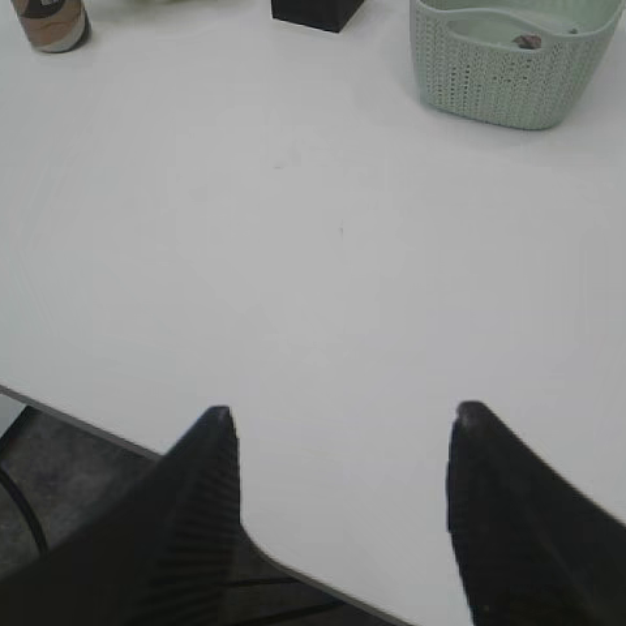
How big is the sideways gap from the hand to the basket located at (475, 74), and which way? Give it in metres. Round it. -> With respect to the gripper tips, the lateral displacement of the basket located at (475, 74) is 0.11 m right.
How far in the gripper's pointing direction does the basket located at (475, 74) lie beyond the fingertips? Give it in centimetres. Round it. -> Depth-wise, along the approach, the basket located at (475, 74) lies in front of the fingers by 40 cm.
